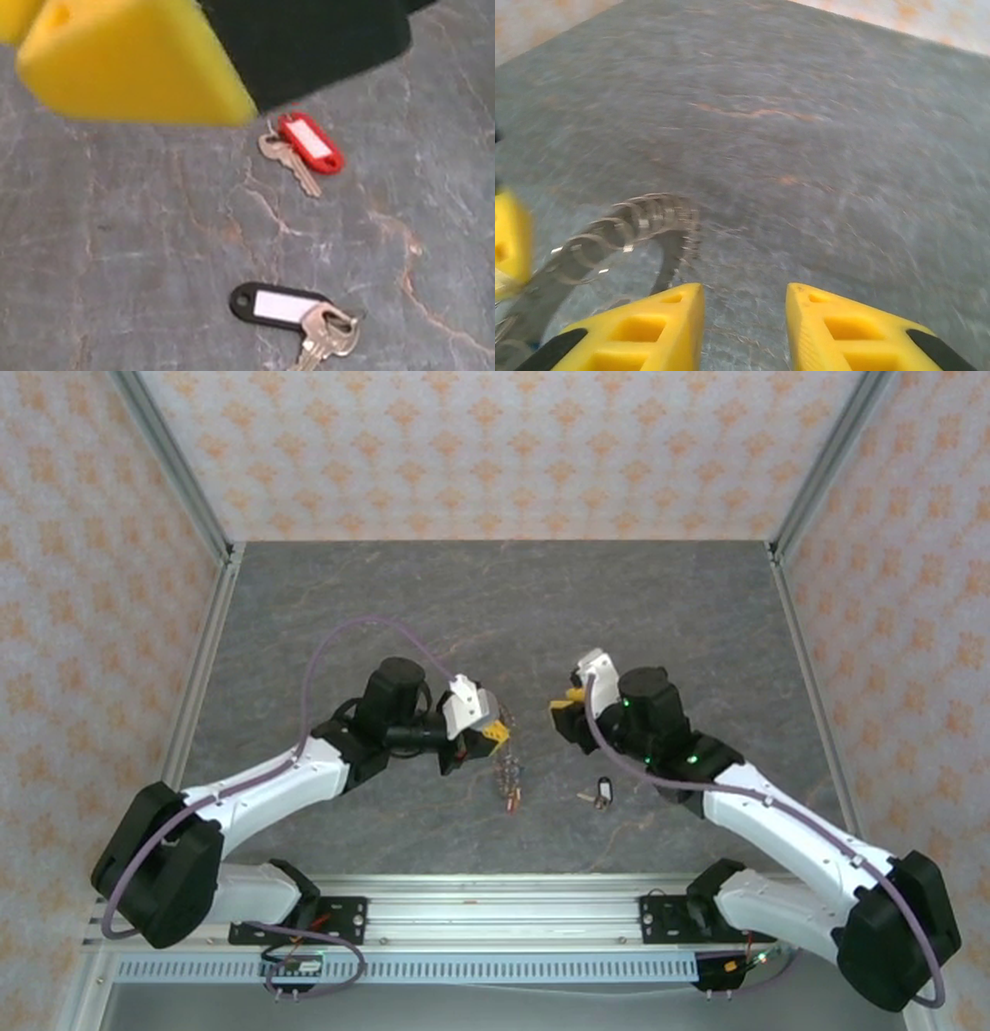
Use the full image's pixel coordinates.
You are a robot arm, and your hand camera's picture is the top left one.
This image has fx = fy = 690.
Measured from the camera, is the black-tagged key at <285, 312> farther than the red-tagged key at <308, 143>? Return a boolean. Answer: false
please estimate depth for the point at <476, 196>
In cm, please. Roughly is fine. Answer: Estimated at 39 cm.
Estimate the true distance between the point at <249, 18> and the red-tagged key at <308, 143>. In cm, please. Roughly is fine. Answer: It's about 28 cm.
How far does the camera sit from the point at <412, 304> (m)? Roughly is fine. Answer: About 0.33 m from the camera.
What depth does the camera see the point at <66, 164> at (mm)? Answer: Looks like 369 mm.
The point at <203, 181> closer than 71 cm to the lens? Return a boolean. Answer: true
